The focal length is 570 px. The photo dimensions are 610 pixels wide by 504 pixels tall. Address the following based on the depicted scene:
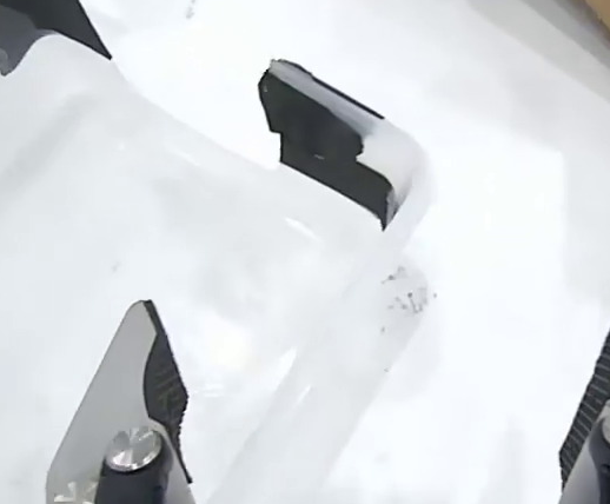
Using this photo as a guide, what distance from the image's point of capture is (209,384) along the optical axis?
0.852ft

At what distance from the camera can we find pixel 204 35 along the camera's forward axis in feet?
1.025

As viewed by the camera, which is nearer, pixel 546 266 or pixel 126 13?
pixel 546 266

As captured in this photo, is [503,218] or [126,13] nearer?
[503,218]

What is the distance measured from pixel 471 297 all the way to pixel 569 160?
9.2 cm

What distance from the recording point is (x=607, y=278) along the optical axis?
25.9cm

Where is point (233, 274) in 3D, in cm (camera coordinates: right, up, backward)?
(-3.5, -1.3, -27.3)

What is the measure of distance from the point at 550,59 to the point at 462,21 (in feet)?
0.172

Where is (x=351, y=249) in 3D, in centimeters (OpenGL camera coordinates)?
(1.9, 0.0, -27.3)

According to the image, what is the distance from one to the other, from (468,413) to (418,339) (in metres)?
0.041

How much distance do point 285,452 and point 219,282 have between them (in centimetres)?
8.3

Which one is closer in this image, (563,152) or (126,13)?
(563,152)

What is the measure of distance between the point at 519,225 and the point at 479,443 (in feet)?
0.351

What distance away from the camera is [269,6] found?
1.036ft

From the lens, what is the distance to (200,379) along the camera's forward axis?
0.261 m

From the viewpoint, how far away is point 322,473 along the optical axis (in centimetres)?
24.4

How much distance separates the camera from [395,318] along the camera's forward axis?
262mm

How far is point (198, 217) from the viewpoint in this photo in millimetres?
283

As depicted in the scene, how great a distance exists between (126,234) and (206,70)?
0.094m

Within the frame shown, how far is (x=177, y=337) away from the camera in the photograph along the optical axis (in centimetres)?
26.7

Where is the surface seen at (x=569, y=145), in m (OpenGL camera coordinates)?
(0.134, 0.055, -0.281)
